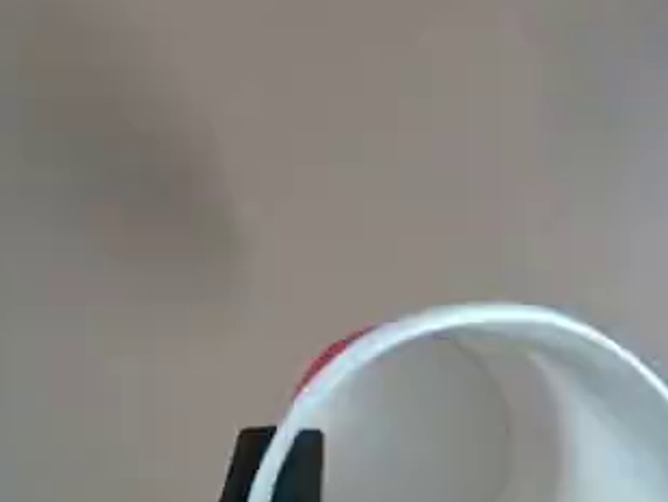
Q: From this vantage point, how far off is the surface at [150, 304]? Round it. Tell me briefly.
A: 33 cm.
Q: Next: depth of the surface at [459, 210] minus depth of the surface at [658, 416]. Round it. Tell me briefly.
A: Around 17 cm deeper.
Q: Determine whether the surface at [254, 72] or the surface at [556, 381] is closer to the camera. Tell me briefly.
A: I'd say the surface at [556, 381].
Q: How far would I have to move to get from the surface at [63, 436] to the surface at [526, 252] in a straight line? Round it. Tell me briefly.
A: Estimated: 20 cm.
Q: camera to the surface at [63, 436] distance pls
Round it. Tell me briefly.
A: The camera is 34 cm from the surface at [63, 436].
Q: Is the surface at [526, 252] in excess of 20 cm from the lens? Write 1 for yes and 0 for no.
A: 1
Q: Tell me the distance between the surface at [150, 304] and the surface at [658, 416]. Round it. Tell me briefly.
A: 22 cm or so.
Q: how far the surface at [556, 381] from the surface at [459, 210]
Round it. Tell me briefly.
A: Close to 15 cm.
